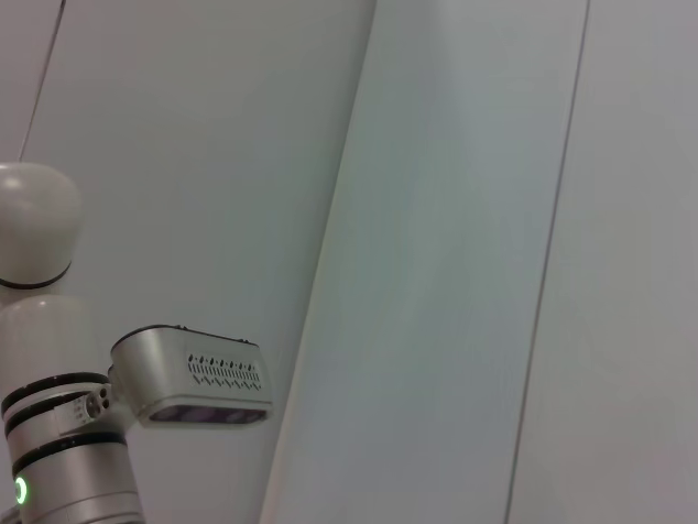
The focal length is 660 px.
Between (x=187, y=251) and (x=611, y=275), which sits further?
(x=187, y=251)

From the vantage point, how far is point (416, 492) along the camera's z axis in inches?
24.99

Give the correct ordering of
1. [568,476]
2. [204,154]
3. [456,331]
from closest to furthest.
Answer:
1. [568,476]
2. [456,331]
3. [204,154]

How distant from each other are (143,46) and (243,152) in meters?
0.156

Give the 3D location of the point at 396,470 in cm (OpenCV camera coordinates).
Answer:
(4.8, 20.8, 66.4)

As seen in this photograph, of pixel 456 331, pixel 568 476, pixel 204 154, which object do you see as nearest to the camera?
pixel 568 476

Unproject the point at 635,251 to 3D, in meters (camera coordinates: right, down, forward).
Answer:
(0.212, -0.008, 0.496)

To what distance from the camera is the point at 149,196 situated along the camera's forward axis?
2.463ft

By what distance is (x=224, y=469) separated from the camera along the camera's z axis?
81.5 cm

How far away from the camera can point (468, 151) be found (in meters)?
0.656

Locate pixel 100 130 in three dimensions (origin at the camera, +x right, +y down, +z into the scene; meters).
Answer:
(-0.265, -0.140, 0.720)

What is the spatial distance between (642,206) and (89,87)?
0.551 metres

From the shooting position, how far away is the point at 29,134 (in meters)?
0.689

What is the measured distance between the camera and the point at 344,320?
2.576 ft

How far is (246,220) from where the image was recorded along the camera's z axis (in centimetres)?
80.9

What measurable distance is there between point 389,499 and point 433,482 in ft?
0.220

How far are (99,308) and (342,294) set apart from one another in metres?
0.272

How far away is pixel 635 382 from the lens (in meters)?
0.478

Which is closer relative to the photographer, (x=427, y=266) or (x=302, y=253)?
(x=427, y=266)

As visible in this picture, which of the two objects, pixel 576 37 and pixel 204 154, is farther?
pixel 204 154

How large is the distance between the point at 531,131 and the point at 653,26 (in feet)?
0.409

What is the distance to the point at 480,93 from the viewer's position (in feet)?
2.151

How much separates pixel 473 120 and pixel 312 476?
17.30 inches
